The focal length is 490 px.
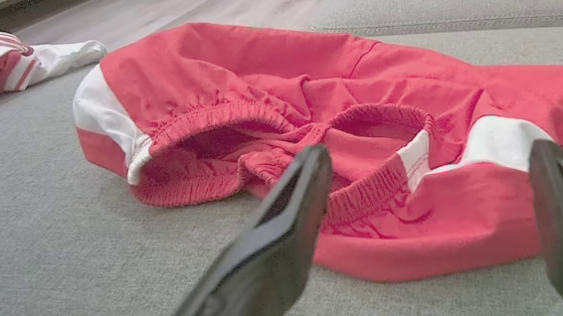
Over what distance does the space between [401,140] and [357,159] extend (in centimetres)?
2.7

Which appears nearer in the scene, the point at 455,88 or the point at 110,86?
the point at 455,88

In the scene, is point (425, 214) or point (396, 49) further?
point (396, 49)

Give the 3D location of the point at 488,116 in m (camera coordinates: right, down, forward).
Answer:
(0.105, -0.021, 0.238)

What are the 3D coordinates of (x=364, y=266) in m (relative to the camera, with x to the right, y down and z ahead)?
(0.036, 0.048, 0.216)

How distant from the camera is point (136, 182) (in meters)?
0.290

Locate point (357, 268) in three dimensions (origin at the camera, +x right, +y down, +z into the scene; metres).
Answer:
(0.033, 0.049, 0.218)

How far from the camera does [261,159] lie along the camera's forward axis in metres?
0.259

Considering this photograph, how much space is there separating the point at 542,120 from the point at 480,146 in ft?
0.154

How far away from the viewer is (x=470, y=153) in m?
0.205

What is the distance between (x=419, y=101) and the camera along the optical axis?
282 mm

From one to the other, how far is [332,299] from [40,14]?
2985 millimetres

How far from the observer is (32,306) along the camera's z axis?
27.4 centimetres

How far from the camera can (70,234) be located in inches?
12.14

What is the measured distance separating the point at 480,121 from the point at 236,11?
2.088m

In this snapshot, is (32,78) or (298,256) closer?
(298,256)

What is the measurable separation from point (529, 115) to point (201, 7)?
2.284m

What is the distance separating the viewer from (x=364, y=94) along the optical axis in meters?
0.308

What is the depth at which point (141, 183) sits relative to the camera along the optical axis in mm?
295

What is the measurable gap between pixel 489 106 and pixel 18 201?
0.287m

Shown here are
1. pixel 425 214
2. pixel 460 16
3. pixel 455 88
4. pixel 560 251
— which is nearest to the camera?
pixel 560 251

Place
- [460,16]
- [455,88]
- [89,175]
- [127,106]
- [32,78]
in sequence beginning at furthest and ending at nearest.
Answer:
1. [460,16]
2. [32,78]
3. [89,175]
4. [127,106]
5. [455,88]

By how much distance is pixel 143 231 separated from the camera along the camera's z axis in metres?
0.292
